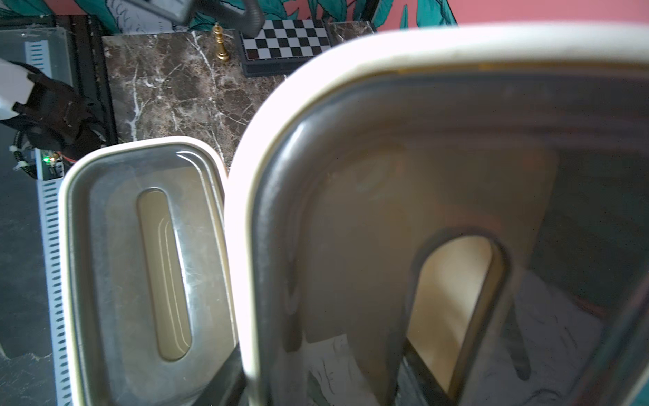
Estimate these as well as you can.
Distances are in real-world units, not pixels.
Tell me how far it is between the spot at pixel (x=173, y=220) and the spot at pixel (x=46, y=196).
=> about 45cm
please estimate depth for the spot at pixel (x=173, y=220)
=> about 18cm
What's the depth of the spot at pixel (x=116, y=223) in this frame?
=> about 17cm
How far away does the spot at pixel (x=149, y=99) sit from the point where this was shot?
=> about 52cm
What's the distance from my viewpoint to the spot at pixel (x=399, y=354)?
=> about 8cm
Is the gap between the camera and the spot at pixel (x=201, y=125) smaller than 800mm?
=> yes
